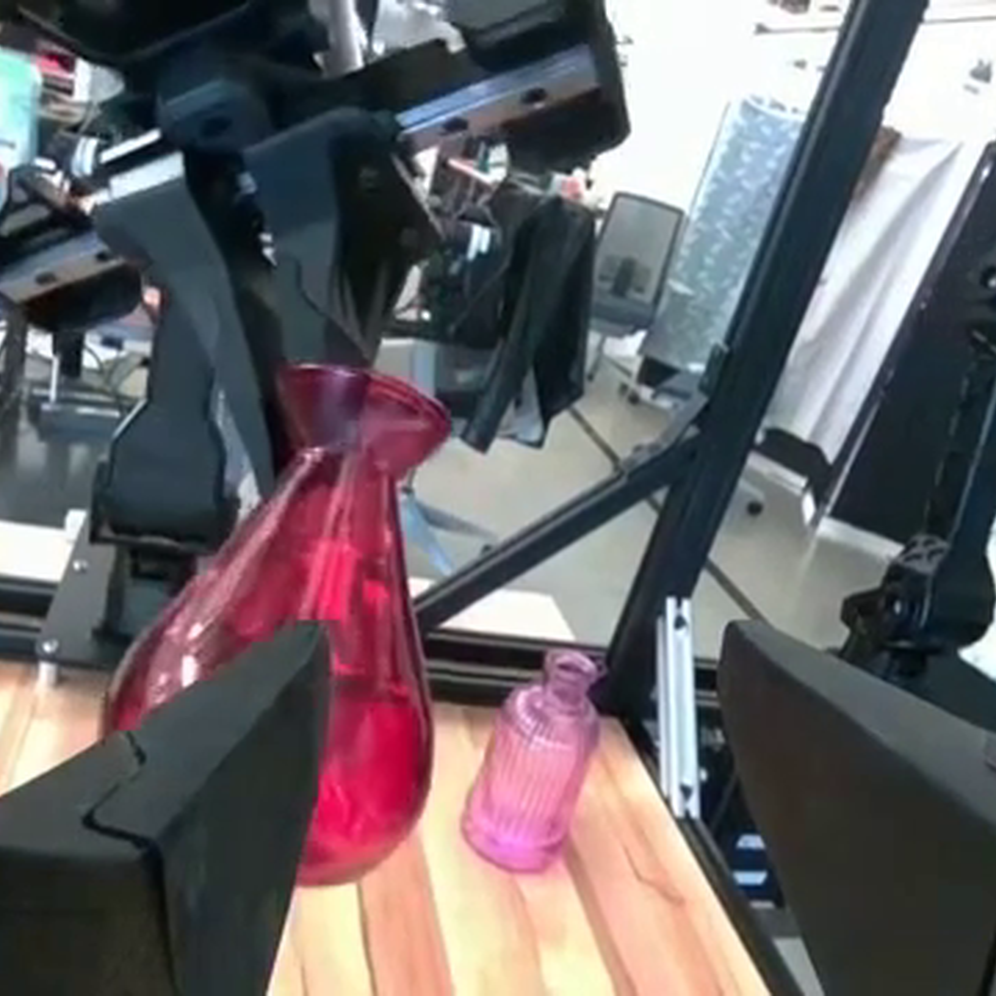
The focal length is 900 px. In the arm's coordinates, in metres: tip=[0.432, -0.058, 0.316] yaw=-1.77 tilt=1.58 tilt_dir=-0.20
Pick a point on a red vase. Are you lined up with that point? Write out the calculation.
Red vase: at (314, 565)
Going straight down, the gripper lands: below the image
Gap right in the image ≈ -0.033 m
Gap up in the image ≈ 0.065 m
Image right, in the arm's axes = (cos(yaw), sin(yaw)) = (cos(-1.77), sin(-1.77)) = (-0.198, -0.980)
Image up, in the arm's axes = (-sin(yaw), cos(yaw)) = (0.980, -0.198)
Move = gap right × image right + gap up × image up = -0.033 × (-0.198, -0.980) + 0.065 × (0.980, -0.198) = (0.070, 0.019) m
New position = tip + move = (0.432, -0.058) + (0.070, 0.019) = (0.502, -0.039) m
Length of the move = √(0.070² + 0.019²) = 0.073 m
Lined up (within 0.02 m)? 0.073 ≥ 0.02, so no
